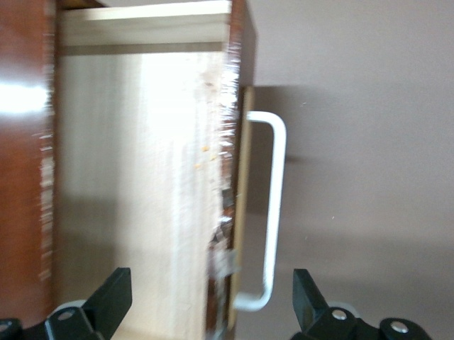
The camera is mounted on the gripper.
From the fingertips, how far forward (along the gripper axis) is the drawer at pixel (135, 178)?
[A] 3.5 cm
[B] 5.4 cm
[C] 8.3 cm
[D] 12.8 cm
D
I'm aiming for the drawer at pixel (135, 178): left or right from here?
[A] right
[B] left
B
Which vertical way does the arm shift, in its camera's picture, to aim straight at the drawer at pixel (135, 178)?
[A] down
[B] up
B
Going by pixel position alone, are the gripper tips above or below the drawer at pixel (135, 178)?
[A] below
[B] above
A
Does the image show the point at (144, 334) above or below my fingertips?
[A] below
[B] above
A
